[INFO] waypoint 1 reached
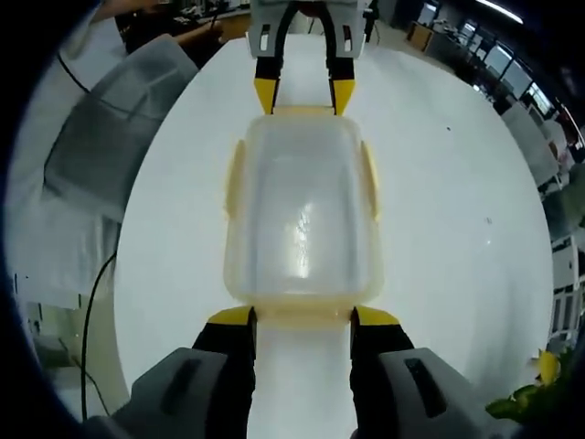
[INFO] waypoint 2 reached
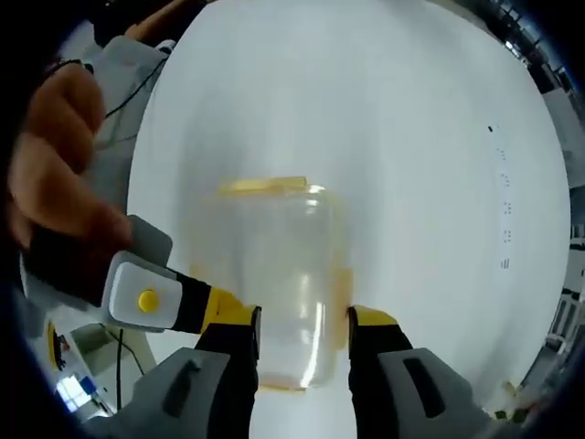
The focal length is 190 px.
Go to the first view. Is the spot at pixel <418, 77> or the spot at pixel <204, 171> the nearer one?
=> The spot at pixel <204, 171>.
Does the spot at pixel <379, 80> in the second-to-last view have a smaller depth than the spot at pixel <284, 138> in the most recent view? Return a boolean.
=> False
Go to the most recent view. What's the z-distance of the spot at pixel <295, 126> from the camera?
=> About 19.4cm.
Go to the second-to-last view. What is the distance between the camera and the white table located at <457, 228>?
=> About 21.4cm.
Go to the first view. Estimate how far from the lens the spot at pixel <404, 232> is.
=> About 20.9cm.
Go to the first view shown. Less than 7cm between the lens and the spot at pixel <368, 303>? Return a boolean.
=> False
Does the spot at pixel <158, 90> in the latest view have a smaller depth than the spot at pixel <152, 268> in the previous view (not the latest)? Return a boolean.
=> False
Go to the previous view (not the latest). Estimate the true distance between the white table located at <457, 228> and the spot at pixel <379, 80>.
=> About 35.8cm.
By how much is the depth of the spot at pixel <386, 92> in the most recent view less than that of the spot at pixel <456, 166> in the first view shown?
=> 7.0cm.
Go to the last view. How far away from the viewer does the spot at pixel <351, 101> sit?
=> About 18.8cm.
